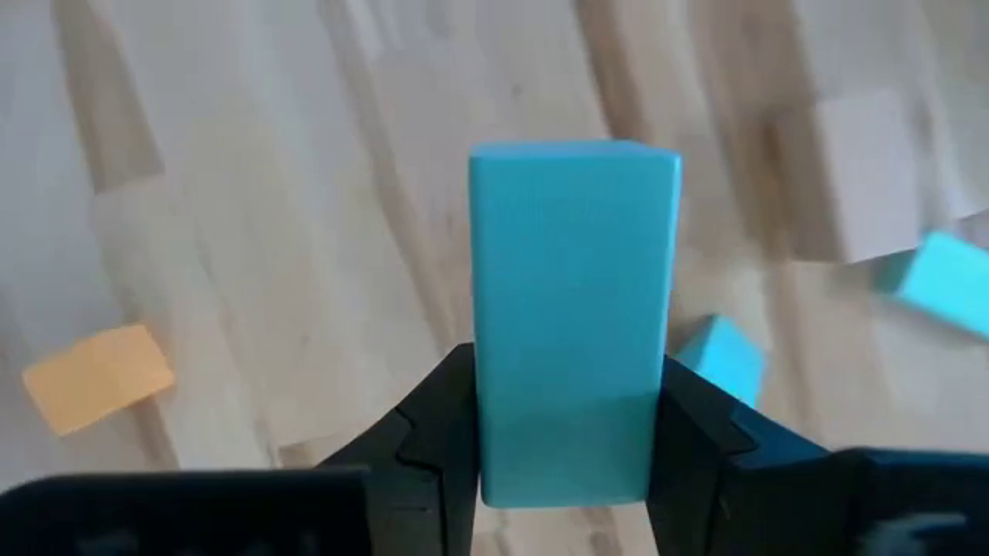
The span of the tan block located at (846,138) along its longest direction is 6.1 cm.
To grasp the orange block located at (112,369), the gripper must open about 2.9 cm.
In the depth comparison of the teal block located at (575,201) and the orange block located at (112,369), the closer one is the teal block.
The distance from the teal block located at (575,201) to the orange block located at (112,369) is 20.2 cm.
